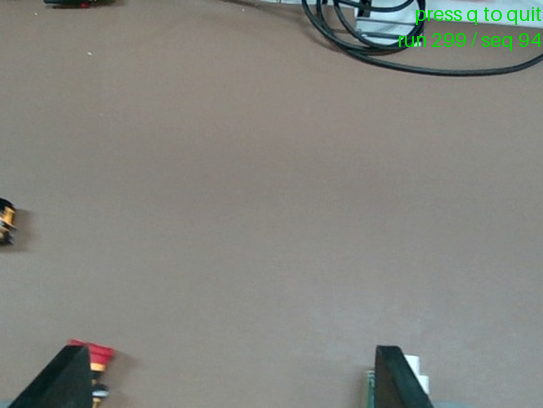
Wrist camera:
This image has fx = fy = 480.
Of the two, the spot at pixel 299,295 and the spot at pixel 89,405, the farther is the spot at pixel 299,295.
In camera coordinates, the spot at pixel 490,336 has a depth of 42 cm.
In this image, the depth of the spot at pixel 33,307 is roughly 45 cm.
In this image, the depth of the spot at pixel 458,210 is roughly 46 cm.
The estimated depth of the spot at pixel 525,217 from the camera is 46 cm.
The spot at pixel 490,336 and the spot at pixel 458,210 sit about 12 cm from each other.
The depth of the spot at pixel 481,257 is 44 cm.
